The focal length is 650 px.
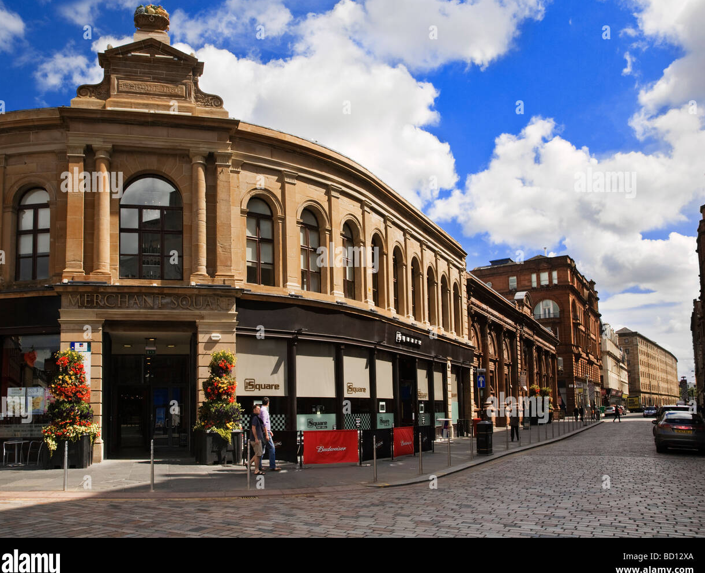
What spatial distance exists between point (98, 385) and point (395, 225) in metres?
18.0

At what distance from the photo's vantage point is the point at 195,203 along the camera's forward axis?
21.7 metres

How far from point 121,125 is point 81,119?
1215 mm

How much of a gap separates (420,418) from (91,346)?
19150 mm

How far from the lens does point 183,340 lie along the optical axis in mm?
23007

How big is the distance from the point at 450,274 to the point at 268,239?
66.5ft

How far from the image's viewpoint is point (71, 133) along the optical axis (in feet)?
68.2

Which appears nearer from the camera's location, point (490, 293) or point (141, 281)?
point (141, 281)

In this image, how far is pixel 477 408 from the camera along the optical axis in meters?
45.1

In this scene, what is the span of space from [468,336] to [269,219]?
24.4 m

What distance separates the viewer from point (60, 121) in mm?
21448

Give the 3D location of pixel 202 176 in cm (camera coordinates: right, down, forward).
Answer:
(-502, -368, 2186)

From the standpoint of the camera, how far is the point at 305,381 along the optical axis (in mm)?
24464

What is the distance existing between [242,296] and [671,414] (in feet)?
56.9

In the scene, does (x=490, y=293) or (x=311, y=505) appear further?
(x=490, y=293)

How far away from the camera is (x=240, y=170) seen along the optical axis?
76.7 feet

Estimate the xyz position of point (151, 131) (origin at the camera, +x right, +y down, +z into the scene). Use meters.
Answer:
(-6.67, -5.13, 21.60)

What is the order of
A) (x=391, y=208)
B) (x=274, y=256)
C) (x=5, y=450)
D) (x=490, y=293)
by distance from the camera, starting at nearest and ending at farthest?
(x=5, y=450)
(x=274, y=256)
(x=391, y=208)
(x=490, y=293)

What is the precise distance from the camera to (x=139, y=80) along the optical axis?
868 inches

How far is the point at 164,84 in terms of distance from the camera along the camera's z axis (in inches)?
877

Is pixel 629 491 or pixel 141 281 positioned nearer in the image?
pixel 629 491

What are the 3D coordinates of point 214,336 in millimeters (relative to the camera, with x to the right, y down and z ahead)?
(-4411, 1615, 20893)

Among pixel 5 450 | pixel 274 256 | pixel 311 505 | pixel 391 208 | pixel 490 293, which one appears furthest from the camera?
pixel 490 293
